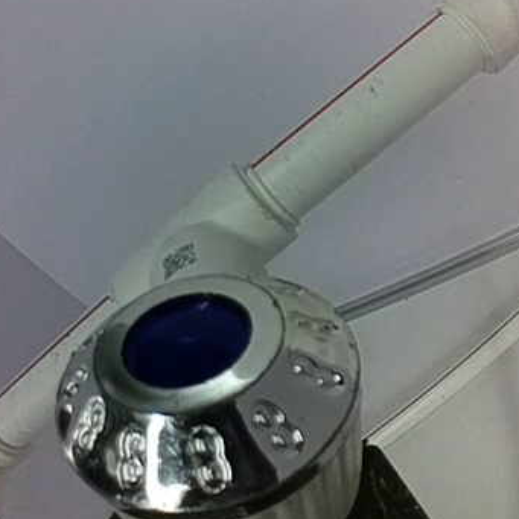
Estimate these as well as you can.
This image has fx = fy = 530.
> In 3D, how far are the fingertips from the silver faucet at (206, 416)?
0.048 m
